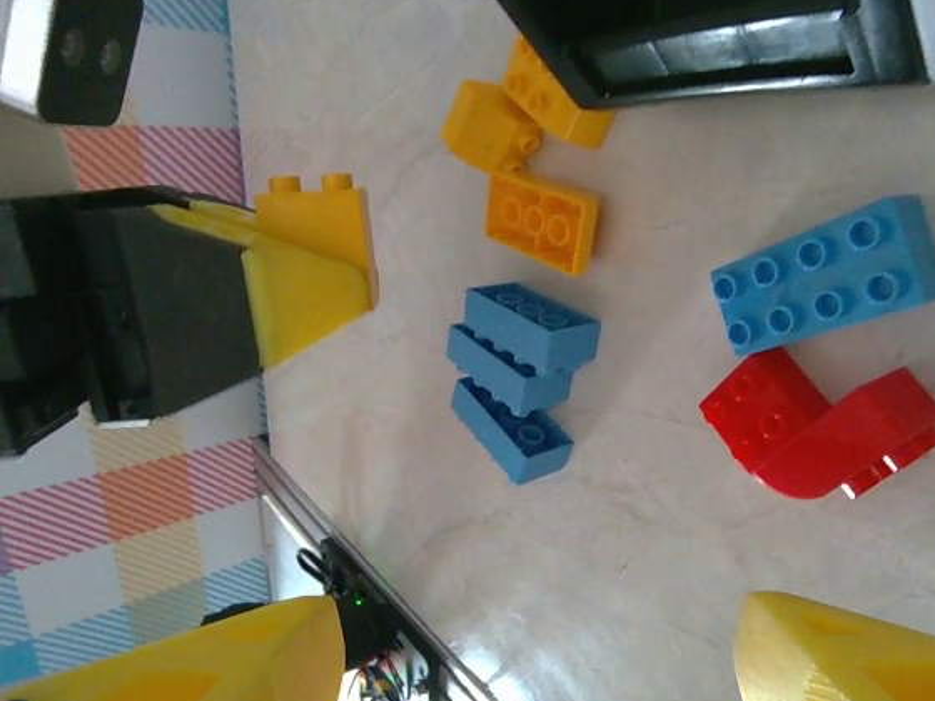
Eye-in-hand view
For the small blue brick seen at (x=865, y=266) and the blue lego seen at (x=510, y=379), which is closer to the gripper's fingertips?
Answer:
The small blue brick
Getting the blue lego seen at (x=510, y=379) to the red lego seen at (x=859, y=441) means moving it which way on screen, right or left?
Answer:
Right
For the blue lego seen at (x=510, y=379) to reach the red lego seen at (x=859, y=441), which depth direction relative to the camera is needed: farther or closer?
Answer:
Closer
To bring the red lego seen at (x=859, y=441) over to the small blue brick seen at (x=865, y=266), does the robot need to move it down or up in the image?
Answer:
Up
